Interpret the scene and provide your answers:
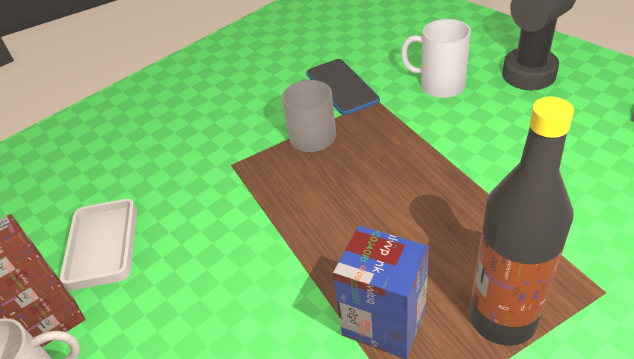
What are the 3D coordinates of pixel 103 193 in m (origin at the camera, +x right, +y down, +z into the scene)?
(-0.332, 0.022, 0.864)

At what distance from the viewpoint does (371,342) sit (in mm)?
626

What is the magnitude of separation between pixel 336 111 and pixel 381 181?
189 mm

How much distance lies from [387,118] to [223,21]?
211.9 centimetres

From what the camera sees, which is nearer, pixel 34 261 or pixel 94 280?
pixel 34 261

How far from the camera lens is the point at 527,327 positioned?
1.947ft

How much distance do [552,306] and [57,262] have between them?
0.65 m

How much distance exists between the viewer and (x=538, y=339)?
0.62 meters

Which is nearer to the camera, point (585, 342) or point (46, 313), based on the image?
point (585, 342)

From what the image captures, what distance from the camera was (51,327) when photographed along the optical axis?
67.0 centimetres

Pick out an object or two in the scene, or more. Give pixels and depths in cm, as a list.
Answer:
- box [382, 290]: 54.1 cm
- bottle [524, 232]: 48.7 cm
- tray [99, 244]: 78.4 cm
- mug [442, 57]: 89.0 cm

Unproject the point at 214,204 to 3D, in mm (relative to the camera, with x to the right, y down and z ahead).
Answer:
(-152, 37, 821)

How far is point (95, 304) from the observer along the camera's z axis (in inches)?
28.18

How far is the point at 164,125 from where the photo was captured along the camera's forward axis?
97.2 centimetres

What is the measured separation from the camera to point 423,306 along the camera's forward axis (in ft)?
2.08

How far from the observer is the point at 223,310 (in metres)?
0.69

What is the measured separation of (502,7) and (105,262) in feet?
7.86

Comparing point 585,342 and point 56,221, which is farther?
point 56,221
